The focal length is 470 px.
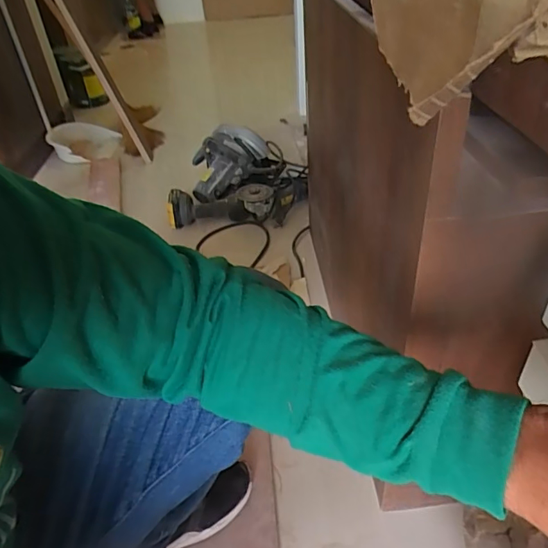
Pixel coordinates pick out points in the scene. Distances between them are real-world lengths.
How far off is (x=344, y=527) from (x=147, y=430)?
420 mm

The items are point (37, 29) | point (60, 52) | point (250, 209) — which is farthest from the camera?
point (60, 52)

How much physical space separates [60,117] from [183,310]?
1.895 metres

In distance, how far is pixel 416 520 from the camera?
0.677 m

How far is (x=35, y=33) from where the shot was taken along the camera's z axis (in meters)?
1.837

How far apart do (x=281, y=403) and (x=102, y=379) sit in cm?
11.2

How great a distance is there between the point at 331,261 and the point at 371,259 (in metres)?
0.305

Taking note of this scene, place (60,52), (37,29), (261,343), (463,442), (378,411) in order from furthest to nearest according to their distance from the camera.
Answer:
(60,52)
(37,29)
(261,343)
(378,411)
(463,442)

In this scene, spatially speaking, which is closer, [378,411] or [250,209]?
[378,411]

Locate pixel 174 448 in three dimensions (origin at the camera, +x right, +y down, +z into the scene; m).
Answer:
(-0.086, 0.152, 0.408)

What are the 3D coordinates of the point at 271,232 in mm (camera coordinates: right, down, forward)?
(-6, -115, 1331)

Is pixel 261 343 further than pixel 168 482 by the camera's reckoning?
No

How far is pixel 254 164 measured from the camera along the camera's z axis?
4.539ft

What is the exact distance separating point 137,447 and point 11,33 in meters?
1.788

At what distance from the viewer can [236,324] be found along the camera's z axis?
1.026ft

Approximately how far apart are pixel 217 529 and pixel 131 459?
34.1cm

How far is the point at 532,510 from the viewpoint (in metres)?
0.218

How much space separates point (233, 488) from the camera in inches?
27.14

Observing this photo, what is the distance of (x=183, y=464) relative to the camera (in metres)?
0.414

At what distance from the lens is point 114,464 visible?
39.7 cm

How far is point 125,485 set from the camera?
398 millimetres

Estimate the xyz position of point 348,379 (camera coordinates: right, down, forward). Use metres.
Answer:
(0.045, 0.063, 0.279)

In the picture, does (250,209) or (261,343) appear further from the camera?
(250,209)
